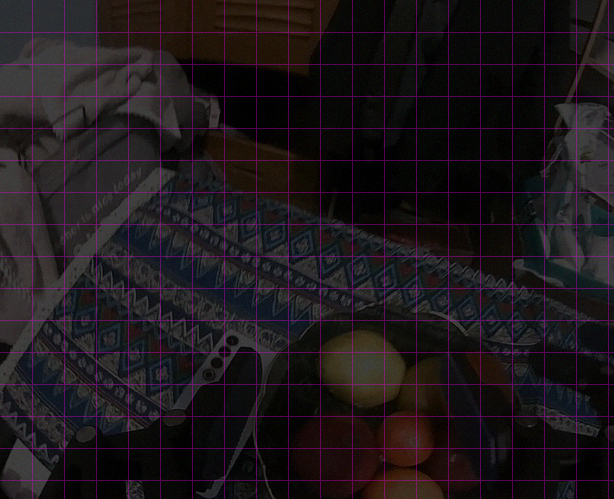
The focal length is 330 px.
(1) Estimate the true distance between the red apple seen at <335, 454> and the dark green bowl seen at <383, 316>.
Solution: 6.1 inches
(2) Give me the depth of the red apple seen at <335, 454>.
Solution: 8.1 inches
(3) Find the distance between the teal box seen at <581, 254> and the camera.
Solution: 19.7 inches
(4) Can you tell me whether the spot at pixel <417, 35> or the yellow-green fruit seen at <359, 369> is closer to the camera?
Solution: the yellow-green fruit seen at <359, 369>
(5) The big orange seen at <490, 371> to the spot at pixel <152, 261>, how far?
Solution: 14.2 inches
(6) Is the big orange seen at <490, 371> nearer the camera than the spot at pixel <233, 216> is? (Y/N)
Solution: Y
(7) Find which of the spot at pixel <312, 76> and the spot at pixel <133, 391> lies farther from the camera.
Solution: the spot at pixel <312, 76>
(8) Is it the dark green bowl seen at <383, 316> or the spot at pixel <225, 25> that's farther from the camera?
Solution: the spot at pixel <225, 25>
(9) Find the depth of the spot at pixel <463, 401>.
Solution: 3.2 inches
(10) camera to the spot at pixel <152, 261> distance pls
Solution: 14.0 inches
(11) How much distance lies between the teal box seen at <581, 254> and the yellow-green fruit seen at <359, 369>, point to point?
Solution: 22.7 inches
